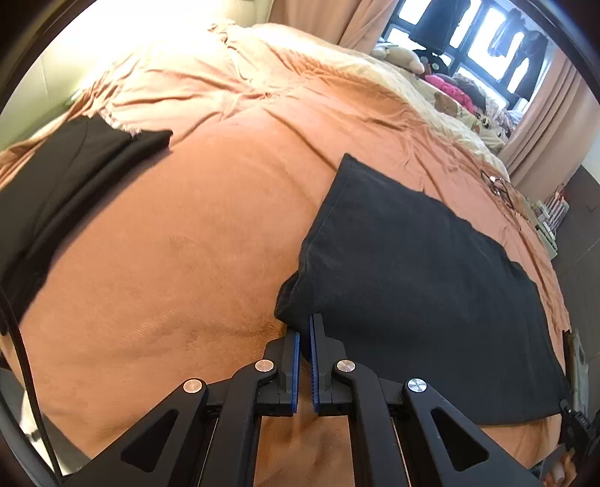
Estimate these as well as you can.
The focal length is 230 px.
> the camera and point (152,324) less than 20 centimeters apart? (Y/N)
Y
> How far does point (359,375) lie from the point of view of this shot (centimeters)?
6.9 centimeters
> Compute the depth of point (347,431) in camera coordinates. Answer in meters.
0.130 meters
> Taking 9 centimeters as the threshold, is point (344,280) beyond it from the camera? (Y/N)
Y
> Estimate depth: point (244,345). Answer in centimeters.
14.9 centimeters
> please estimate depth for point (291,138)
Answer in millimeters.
342 millimeters
